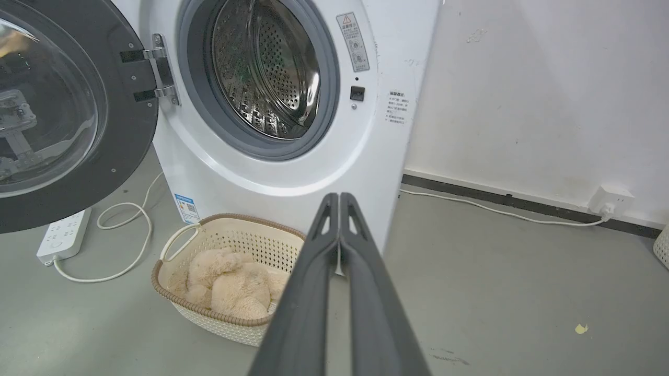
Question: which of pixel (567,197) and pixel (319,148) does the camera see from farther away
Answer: pixel (567,197)

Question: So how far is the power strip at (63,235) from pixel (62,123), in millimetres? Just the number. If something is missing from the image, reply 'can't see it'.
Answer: 538

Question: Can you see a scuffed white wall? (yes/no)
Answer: Yes

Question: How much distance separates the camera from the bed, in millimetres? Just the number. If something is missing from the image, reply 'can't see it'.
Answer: can't see it

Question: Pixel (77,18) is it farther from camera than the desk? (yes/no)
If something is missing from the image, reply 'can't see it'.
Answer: can't see it

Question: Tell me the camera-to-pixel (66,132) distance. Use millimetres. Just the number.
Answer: 425

